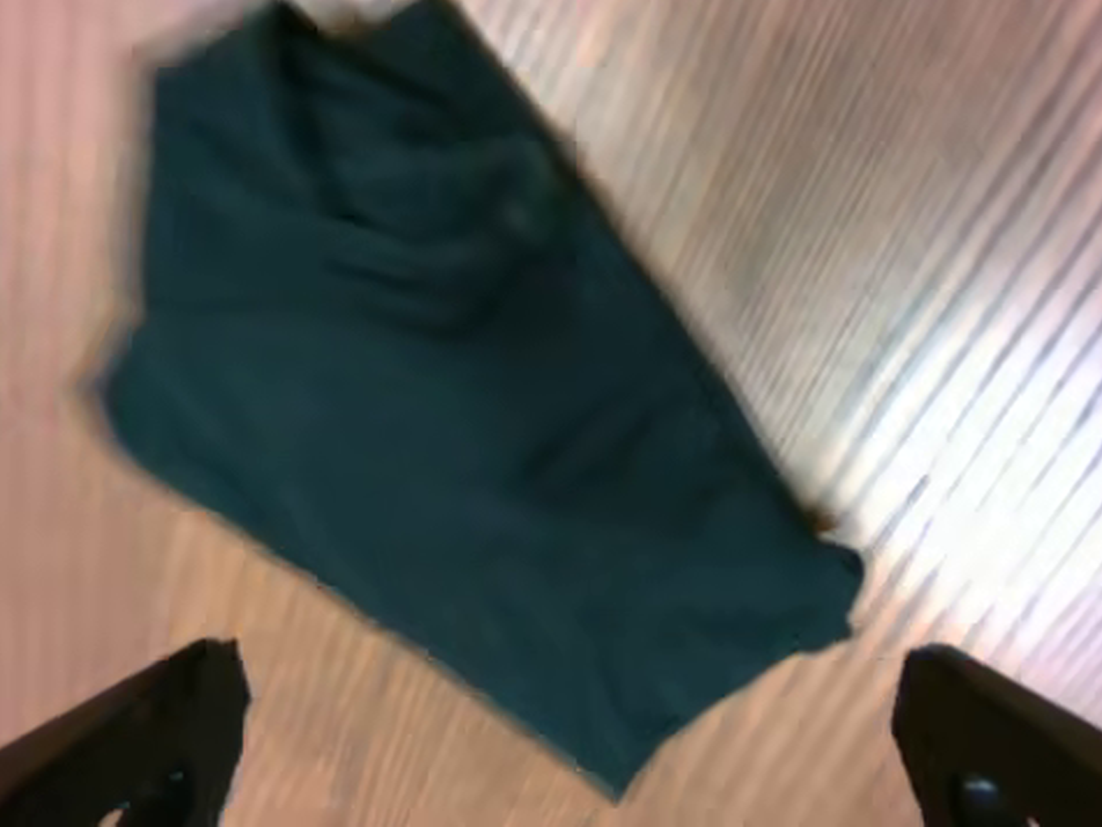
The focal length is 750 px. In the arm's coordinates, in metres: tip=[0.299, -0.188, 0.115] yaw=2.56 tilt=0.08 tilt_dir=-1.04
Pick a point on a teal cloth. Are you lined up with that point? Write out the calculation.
Teal cloth: at (415, 383)
Spot straight below the gripper: (603, 371)
Gap right in the image ~ -0.052 m
Gap up in the image ~ -0.005 m
Image right, in the arm's axes = (cos(yaw), sin(yaw)) = (cos(2.56), sin(2.56)) = (-0.836, 0.549)
Image up, in the arm's axes = (-sin(yaw), cos(yaw)) = (-0.549, -0.836)
Move = gap right * image right + gap up * image up = -0.052 * (-0.836, 0.549) + (-0.005) * (-0.549, -0.836) = (0.046, -0.024) m
New position = tip + move = (0.299, -0.188) + (0.046, -0.024) = (0.345, -0.212) m
Length of the move = sqrt(0.046**2 + (-0.024)**2) = 0.052 m
Lined up (within 0.02 m)? 0.052 >= 0.02, so no
